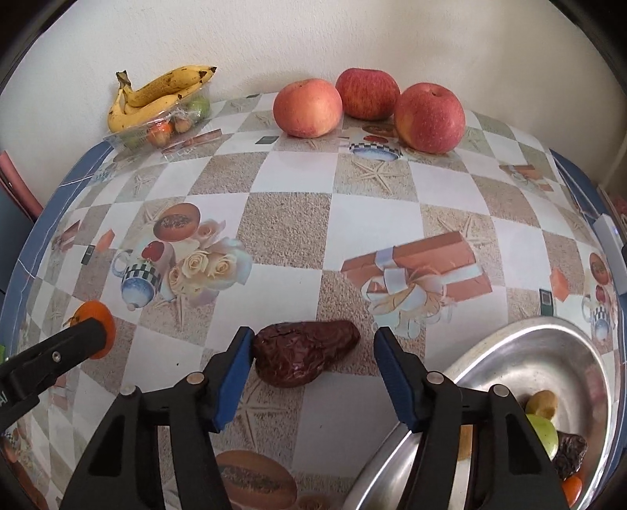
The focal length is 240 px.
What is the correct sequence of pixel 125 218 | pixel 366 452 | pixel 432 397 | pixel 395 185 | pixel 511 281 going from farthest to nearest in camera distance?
pixel 125 218
pixel 395 185
pixel 511 281
pixel 366 452
pixel 432 397

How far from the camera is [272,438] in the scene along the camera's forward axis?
10.8 centimetres

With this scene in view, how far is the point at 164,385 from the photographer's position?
123 mm

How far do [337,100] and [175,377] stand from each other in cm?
27.4

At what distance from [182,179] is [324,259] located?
0.583 feet

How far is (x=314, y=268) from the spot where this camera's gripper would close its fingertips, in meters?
0.044

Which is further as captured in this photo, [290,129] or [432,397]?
[290,129]

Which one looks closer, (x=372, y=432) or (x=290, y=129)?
(x=372, y=432)

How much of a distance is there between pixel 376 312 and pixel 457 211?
0.351ft

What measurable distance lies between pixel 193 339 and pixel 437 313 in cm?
15.5

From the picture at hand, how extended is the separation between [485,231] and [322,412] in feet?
0.560

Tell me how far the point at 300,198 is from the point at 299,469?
0.597 feet

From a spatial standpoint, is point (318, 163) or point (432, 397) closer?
point (432, 397)

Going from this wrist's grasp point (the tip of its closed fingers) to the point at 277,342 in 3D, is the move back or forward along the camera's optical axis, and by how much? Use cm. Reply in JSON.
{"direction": "back", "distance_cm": 2.2}

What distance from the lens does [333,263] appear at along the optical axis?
0.153m

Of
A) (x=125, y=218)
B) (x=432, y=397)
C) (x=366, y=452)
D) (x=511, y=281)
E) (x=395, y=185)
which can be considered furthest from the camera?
(x=125, y=218)

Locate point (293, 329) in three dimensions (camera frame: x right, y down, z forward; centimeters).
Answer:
(-0.9, 2.9, 11.3)

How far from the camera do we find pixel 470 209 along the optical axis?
0.161m

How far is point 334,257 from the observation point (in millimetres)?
154

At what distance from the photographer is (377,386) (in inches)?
4.65

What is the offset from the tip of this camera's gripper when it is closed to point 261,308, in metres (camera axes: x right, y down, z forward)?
(-0.032, -0.013, 0.015)

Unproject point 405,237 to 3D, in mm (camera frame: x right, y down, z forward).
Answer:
(63, -22, 155)

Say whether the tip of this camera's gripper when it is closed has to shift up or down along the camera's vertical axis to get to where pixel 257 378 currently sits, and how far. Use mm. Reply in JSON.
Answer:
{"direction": "down", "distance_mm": 26}

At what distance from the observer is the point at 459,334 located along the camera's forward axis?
0.124 meters

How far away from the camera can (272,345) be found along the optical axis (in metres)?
0.106

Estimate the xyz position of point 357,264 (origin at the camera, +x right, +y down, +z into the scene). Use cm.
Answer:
(2.9, -0.3, 15.1)

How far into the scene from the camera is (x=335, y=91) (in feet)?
0.637
